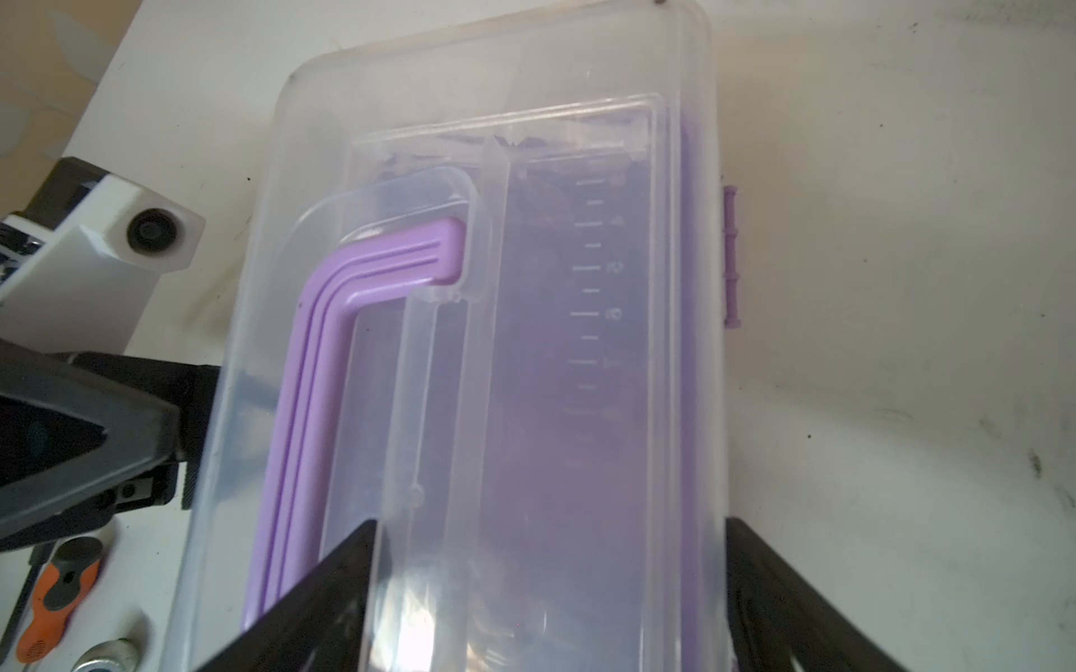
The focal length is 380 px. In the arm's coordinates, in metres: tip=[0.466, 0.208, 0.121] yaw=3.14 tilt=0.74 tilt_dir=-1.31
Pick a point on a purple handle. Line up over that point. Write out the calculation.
Purple handle: pixel (375, 269)
Where the gripper would land: (595, 481)
Error right in the picture ≈ -0.046 m
Error up in the picture ≈ 0.067 m
Picture right, in the arm's axes = (cos(yaw), sin(yaw)) = (cos(3.14), sin(3.14)) = (-1.000, 0.002)
Picture up, in the arm's axes = (-sin(yaw), cos(yaw)) = (-0.002, -1.000)
Move = error right × picture right + error up × picture up = -0.046 × (-1.000, 0.002) + 0.067 × (-0.002, -1.000) = (0.046, -0.067) m
New position = tip + move = (0.466, 0.208) + (0.046, -0.067) = (0.512, 0.141) m
Distance to move = √(0.046² + (-0.067)²) = 0.081 m
Already lined up (within 0.02 m)? 0.081 ≥ 0.02, so no
